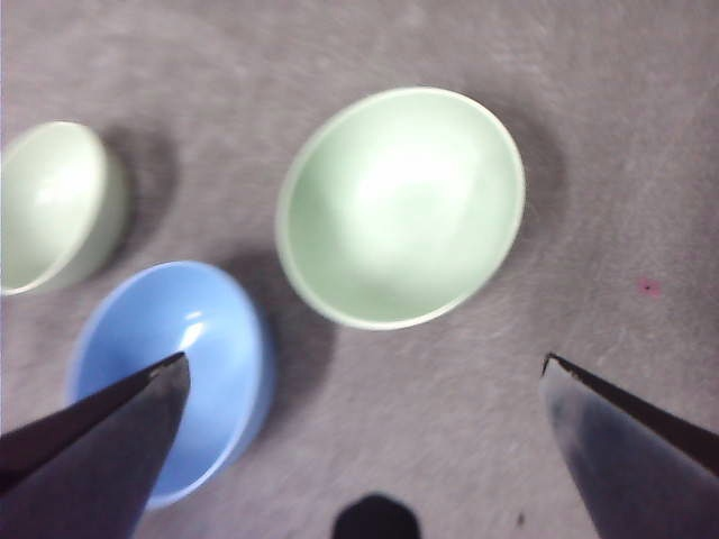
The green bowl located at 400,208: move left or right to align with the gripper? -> left
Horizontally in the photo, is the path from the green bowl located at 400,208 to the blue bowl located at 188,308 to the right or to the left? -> left
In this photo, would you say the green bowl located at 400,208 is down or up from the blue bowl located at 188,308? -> up
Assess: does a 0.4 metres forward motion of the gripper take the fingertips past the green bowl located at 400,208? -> yes
